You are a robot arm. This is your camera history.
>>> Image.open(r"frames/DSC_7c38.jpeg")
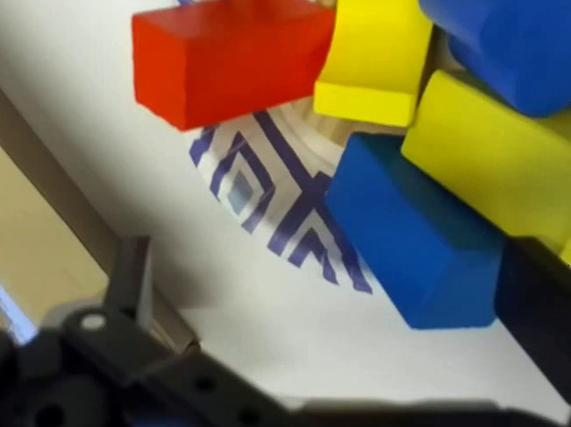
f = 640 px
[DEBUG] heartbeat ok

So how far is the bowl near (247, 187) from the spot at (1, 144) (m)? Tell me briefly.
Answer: Approximately 0.094 m.
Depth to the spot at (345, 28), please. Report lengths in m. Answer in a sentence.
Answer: The depth is 0.193 m.
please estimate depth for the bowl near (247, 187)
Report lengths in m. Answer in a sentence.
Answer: That's 0.232 m.
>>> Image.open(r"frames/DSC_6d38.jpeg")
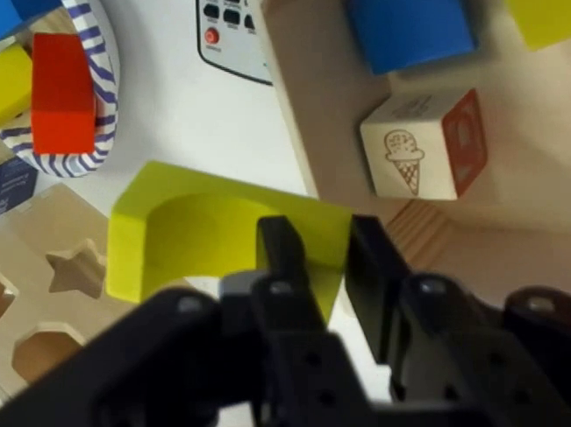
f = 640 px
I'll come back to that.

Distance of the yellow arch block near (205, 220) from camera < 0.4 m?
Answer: yes
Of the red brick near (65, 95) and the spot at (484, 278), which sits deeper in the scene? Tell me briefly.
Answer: Looks like the red brick near (65, 95).
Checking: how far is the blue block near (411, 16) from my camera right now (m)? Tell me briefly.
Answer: Maybe 0.216 m.
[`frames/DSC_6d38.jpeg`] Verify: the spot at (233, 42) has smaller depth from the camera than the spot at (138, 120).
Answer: yes
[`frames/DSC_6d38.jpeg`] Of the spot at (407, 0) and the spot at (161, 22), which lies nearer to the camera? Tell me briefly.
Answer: The spot at (407, 0), by the look of it.
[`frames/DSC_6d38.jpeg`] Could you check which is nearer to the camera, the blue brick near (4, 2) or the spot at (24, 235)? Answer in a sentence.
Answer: The blue brick near (4, 2) is the nearer one.
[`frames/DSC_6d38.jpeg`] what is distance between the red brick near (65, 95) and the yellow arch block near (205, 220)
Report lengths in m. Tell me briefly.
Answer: Around 0.161 m.
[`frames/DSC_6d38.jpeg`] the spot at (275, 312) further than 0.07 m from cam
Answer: yes
